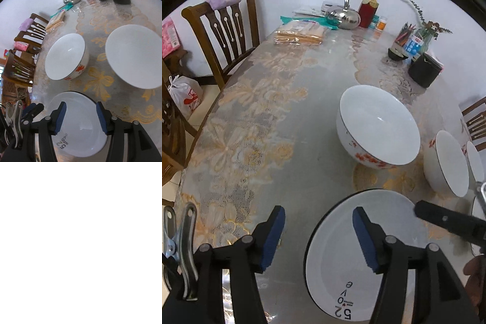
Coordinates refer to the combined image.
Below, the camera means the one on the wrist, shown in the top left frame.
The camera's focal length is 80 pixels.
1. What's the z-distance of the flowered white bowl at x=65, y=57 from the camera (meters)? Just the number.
0.219
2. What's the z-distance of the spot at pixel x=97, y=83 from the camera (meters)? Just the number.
0.180
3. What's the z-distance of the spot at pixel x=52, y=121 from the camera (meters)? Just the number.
0.071
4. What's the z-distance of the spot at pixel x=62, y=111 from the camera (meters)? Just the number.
0.095
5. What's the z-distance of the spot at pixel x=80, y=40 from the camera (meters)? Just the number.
0.158
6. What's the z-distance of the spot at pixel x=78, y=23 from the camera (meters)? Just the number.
0.266
